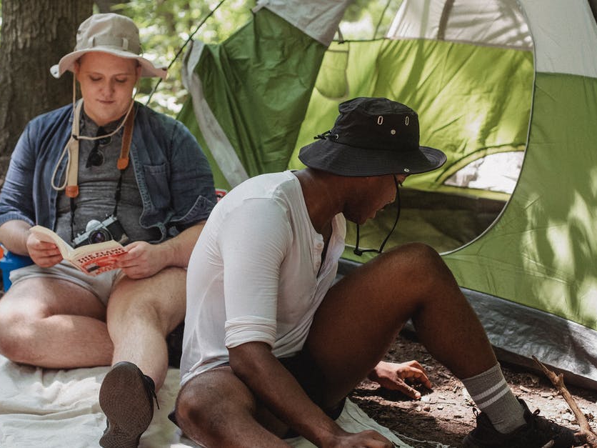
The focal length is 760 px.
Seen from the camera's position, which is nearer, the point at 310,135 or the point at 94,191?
the point at 94,191

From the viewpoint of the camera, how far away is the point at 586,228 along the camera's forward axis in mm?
2533

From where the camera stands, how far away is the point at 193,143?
2.71m

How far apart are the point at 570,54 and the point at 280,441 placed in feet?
5.96

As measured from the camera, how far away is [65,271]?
261 cm

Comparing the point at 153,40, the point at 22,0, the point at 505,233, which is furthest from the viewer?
the point at 153,40

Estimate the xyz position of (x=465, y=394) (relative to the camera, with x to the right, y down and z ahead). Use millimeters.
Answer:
(564, 573, 2546)

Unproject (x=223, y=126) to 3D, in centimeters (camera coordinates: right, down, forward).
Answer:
(-36, -46, 361)

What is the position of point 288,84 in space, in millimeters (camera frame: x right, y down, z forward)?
(-48, -654, 3568)

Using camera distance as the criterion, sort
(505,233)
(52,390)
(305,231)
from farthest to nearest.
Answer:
(505,233)
(52,390)
(305,231)

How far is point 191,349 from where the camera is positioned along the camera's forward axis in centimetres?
182

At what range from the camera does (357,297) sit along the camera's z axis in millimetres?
1789

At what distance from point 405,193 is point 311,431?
2.94m

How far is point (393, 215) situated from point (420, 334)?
7.36 ft

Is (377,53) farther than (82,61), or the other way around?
(377,53)

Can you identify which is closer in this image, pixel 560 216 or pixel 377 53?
pixel 560 216

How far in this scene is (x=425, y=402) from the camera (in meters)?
2.44

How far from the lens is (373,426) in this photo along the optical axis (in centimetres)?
217

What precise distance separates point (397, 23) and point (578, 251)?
2223 millimetres

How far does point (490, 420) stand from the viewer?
1.88 m

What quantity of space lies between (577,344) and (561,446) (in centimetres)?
71

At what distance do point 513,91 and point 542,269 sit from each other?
183 cm

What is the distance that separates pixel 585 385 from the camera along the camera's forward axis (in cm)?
256
